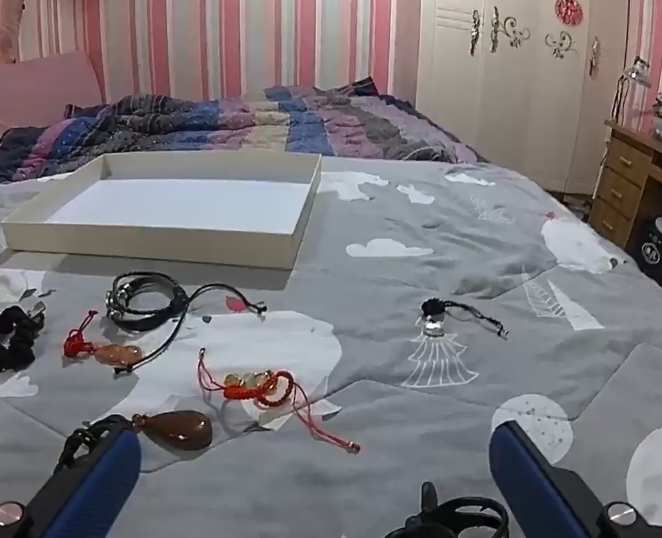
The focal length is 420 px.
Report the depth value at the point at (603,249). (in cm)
41.9 cm or so.
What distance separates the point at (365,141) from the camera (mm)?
It's about 1526 mm away.
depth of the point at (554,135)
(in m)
I'd estimate 2.529 m.
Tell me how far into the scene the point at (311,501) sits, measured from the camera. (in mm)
Its depth is about 180 mm.
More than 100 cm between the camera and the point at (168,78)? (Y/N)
Y
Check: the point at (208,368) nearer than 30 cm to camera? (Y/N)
Y
